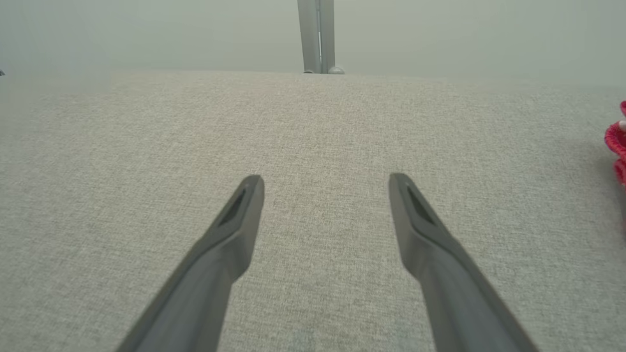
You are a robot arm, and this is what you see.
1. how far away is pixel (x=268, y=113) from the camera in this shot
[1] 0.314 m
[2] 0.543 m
[1]
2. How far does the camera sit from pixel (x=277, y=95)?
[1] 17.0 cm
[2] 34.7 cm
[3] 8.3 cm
[2]
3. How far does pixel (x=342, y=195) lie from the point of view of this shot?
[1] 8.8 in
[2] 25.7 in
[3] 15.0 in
[1]
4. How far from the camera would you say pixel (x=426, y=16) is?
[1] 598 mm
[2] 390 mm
[1]
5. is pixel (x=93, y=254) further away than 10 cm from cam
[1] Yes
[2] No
[1]
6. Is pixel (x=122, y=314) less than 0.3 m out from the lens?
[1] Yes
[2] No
[1]
